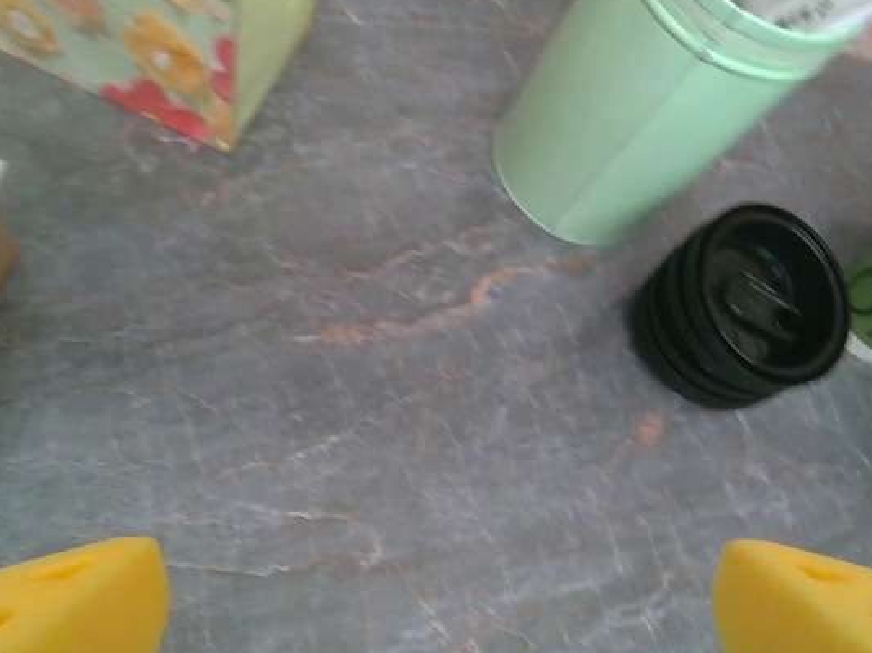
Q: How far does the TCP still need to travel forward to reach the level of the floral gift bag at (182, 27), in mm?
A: 221 millimeters or so.
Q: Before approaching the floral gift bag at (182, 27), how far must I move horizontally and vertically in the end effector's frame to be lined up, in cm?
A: Move the gripper 10.7 centimeters left and 7.0 centimeters up.
